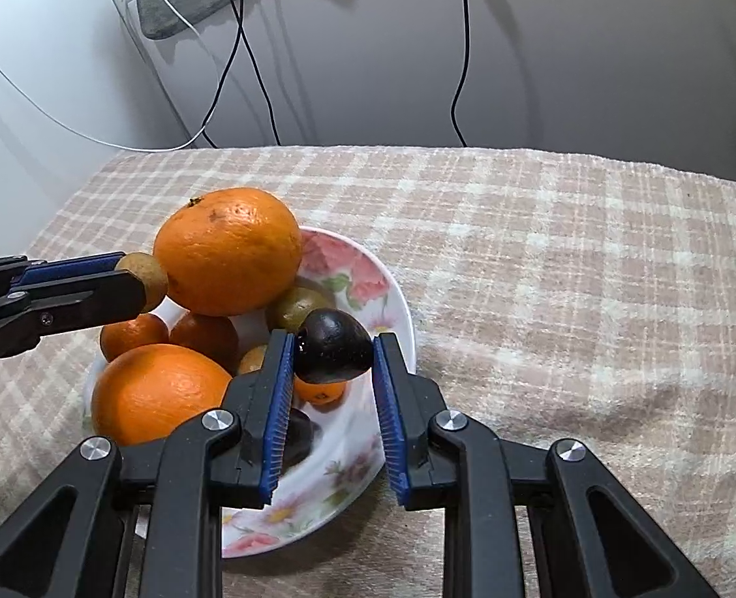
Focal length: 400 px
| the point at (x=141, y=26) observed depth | 40.8cm. |
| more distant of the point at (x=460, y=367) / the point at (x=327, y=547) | The point at (x=460, y=367). |
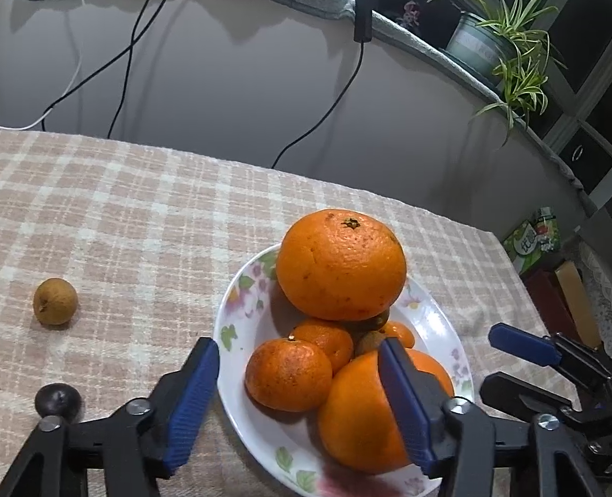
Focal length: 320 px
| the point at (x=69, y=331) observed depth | 13.8cm. |
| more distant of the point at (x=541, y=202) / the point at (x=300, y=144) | The point at (x=541, y=202). |
